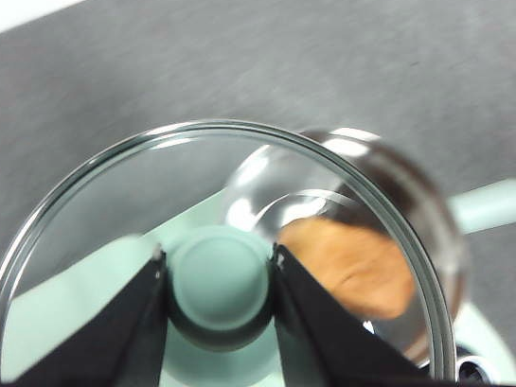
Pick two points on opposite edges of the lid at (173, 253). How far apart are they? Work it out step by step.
Real size: about 15.3 cm
Opposite edges: (7, 253), (424, 253)
Size in pixels = 424 - 7 = 417 px
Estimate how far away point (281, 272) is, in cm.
10.3
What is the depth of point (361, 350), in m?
0.073
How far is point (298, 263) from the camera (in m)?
0.108
